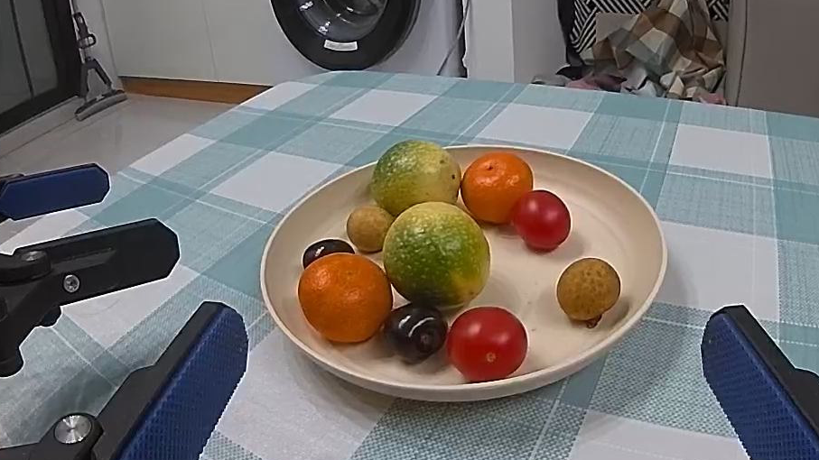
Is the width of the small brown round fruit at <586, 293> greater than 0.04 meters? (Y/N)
N
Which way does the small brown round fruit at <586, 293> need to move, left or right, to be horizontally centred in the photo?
left
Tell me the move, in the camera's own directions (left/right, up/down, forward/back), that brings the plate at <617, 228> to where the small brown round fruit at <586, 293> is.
left by 0.030 meters, then down by 0.019 meters, then back by 0.065 meters
